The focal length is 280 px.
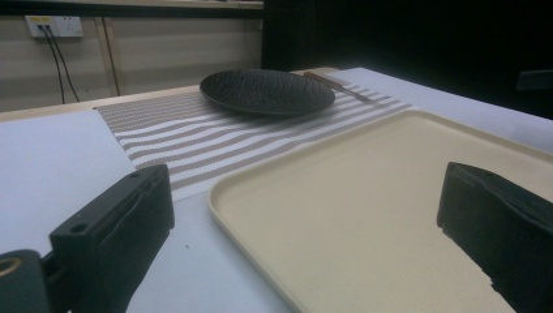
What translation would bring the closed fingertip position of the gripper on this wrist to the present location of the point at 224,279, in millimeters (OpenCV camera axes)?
(-42, 70, 65)

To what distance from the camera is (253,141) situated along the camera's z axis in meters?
0.34

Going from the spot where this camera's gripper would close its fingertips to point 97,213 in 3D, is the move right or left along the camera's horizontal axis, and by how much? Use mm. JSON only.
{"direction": "left", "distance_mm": 49}

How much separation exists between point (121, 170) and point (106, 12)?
1.21 metres

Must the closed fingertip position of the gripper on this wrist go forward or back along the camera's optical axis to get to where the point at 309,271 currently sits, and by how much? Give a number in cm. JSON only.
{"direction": "forward", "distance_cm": 7.2}

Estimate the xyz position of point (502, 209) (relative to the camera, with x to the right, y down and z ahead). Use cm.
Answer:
(5.4, 1.3, 6.7)

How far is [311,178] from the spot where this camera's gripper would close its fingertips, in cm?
16.7

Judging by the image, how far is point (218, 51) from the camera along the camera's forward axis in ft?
5.44

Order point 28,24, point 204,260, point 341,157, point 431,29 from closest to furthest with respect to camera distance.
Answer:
point 204,260
point 341,157
point 431,29
point 28,24

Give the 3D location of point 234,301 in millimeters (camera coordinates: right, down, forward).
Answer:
(-25, 86, 166)

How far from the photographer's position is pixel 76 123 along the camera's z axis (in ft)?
1.12

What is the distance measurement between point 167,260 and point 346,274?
11.9 cm

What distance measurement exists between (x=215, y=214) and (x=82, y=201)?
0.370ft

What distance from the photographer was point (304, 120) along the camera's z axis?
40.3 centimetres

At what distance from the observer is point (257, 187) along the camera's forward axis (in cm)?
25.8

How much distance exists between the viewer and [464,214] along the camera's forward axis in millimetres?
79

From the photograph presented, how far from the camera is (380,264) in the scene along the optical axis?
196mm

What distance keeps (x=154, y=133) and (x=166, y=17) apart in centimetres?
121.8

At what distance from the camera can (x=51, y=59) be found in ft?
3.74

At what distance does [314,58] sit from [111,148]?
143.6 centimetres

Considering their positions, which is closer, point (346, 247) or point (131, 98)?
point (346, 247)

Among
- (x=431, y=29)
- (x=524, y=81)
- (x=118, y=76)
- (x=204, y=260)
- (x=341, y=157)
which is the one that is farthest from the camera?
(x=118, y=76)

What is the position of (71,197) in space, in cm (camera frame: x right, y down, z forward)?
(-16.8, 3.3, 23.0)

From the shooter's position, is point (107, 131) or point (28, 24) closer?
point (107, 131)

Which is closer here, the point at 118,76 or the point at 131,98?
the point at 131,98

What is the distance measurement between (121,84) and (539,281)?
1612 millimetres

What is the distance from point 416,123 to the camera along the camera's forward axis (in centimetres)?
42.2
